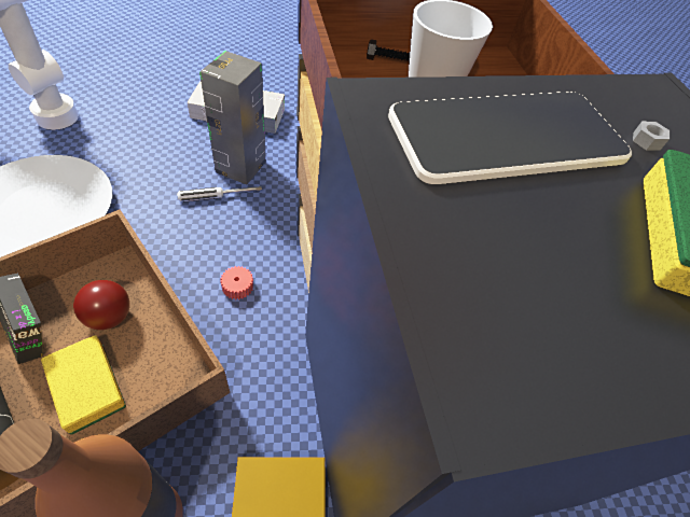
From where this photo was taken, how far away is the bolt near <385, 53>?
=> 53.0 cm from the camera.
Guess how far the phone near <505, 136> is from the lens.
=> Somewhere near 30.3 cm.
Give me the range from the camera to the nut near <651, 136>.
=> 31.8 cm or so.
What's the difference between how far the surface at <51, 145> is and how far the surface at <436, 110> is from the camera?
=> About 51.7 cm further away.
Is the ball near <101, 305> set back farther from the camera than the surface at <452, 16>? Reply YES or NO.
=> YES
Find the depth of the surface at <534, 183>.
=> The depth is 29.0 cm.
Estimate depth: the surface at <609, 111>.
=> Approximately 34.9 cm.
